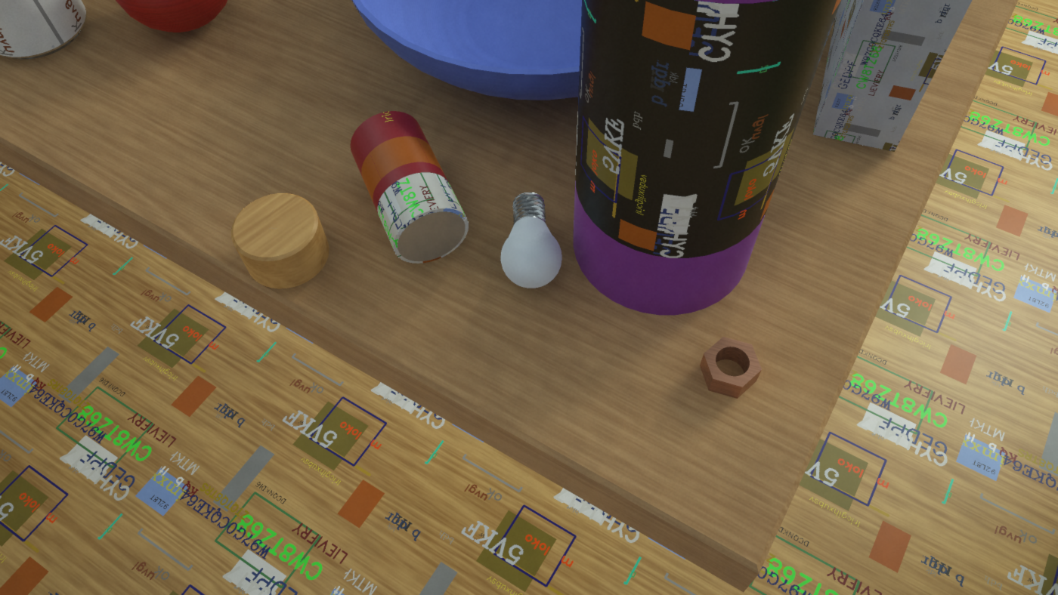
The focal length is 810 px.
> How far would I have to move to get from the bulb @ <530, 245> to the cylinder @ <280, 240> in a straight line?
10.2 cm
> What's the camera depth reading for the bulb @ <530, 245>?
32.1 cm
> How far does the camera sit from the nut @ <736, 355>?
31.4 cm
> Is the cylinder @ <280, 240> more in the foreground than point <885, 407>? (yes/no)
Yes
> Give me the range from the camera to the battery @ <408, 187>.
32.8 cm
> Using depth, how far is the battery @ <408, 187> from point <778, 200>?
16.4 cm
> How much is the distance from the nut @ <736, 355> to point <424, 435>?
71.6 cm
